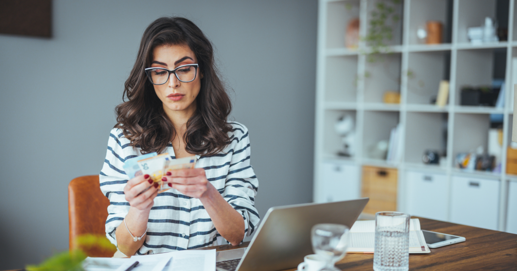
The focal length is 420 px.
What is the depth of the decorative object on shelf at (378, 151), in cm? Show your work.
Opposite edges: (368, 149), (387, 149)
Physical size: about 15.4 cm
Size in the image = 387 - 368 = 19 px
Depth = focal length * physical size / size in the image = 420 * 15.4 / 19 = 340.4 cm
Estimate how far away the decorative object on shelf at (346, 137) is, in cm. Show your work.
Opposite edges: (343, 114), (345, 156)
Physical size: about 35.8 cm
Size in the image = sqrt((345 - 343)^2 + (156 - 114)^2) = 42 px
Depth = focal length * physical size / size in the image = 420 * 35.8 / 42 = 358.0 cm
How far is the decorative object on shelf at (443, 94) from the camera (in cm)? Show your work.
Opposite edges: (445, 80), (440, 106)
Physical size: about 19.3 cm
Size in the image = sqrt((445 - 440)^2 + (106 - 80)^2) = 26 px
Depth = focal length * physical size / size in the image = 420 * 19.3 / 26 = 311.8 cm
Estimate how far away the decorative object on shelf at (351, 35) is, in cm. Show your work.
Opposite edges: (352, 19), (351, 48)
Physical size: about 24.2 cm
Size in the image = sqrt((352 - 351)^2 + (48 - 19)^2) = 29 px
Depth = focal length * physical size / size in the image = 420 * 24.2 / 29 = 350.5 cm
